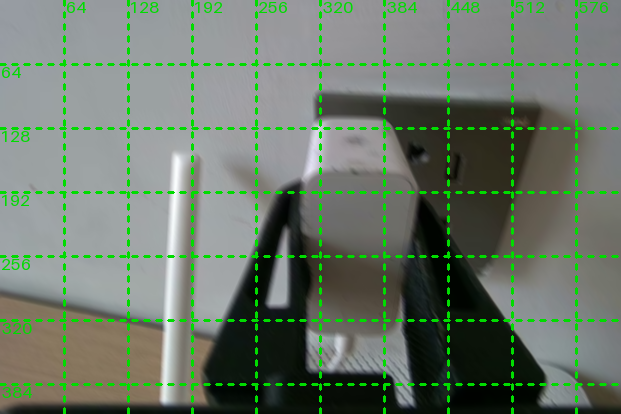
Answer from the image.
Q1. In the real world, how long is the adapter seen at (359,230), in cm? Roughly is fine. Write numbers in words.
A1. Seven centimetres.

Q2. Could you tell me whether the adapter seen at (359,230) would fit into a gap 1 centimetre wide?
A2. No.

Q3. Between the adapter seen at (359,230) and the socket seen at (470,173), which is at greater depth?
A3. The socket.

